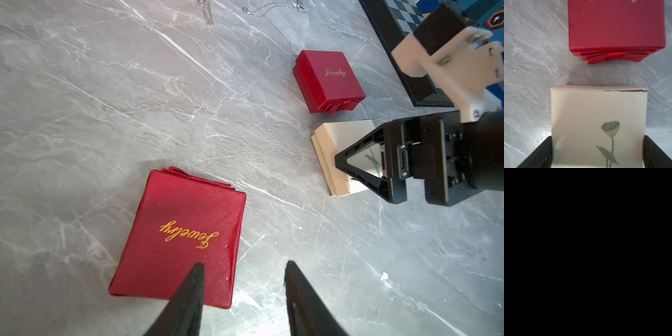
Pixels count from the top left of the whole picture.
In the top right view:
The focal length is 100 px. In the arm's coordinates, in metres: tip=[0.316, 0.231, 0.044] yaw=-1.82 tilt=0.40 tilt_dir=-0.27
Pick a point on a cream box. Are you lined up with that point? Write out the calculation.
Cream box: at (597, 108)
Going straight down, the gripper lands at: (598, 141)
Gap right in the image ≈ -0.001 m
Gap up in the image ≈ 0.032 m
Image right, in the arm's axes = (cos(yaw), sin(yaw)) = (cos(-1.82), sin(-1.82)) = (-0.247, -0.969)
Image up, in the arm's axes = (-sin(yaw), cos(yaw)) = (0.969, -0.247)
Move = gap right × image right + gap up × image up = -0.001 × (-0.247, -0.969) + 0.032 × (0.969, -0.247) = (0.031, -0.007) m
Goal = tip + move = (0.316, 0.231) + (0.031, -0.007) = (0.347, 0.224) m
Length of the move = √(0.031² + (-0.007)²) = 0.032 m
Lined up (within 0.02 m)? 0.032 ≥ 0.02, so no
